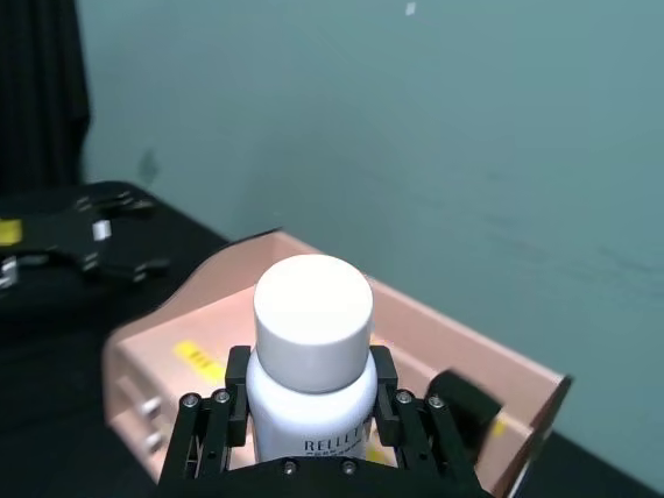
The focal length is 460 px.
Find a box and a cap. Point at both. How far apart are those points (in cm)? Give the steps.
Box: pixel (168, 355), depth ~ 35.5 cm
Cap: pixel (312, 299), depth ~ 13.1 cm
Gap in the image plane ~ 13.0 cm
Depth gap = 35.5 - 13.1 = 22.4 cm
Distance = sqrt(gap in the image plane**2 + depth gap**2) = sqrt(13.0**2 + 22.4**2) = 25.9 cm
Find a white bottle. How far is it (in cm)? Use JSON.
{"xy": [310, 370], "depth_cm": 12.5}
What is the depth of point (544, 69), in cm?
39.5
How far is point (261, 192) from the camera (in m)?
0.675
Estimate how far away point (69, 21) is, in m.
0.906
